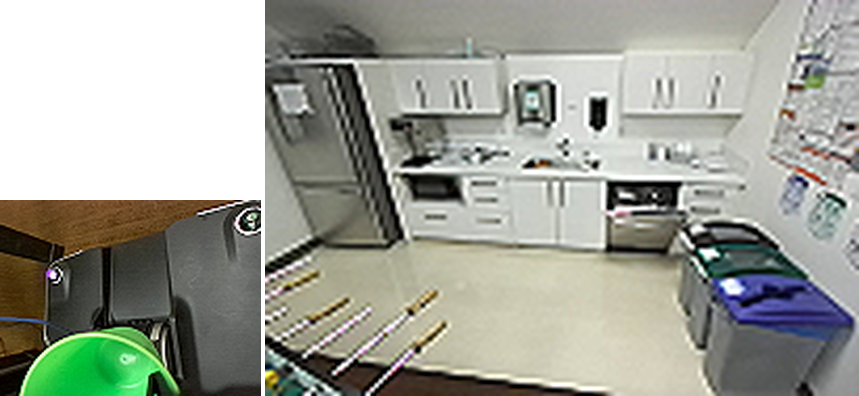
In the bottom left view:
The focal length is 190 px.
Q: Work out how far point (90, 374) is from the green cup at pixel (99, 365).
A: About 1.1 centimeters
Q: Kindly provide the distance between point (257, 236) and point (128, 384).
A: About 37.0 centimeters
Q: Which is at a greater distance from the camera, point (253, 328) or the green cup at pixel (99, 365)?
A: Point (253, 328)
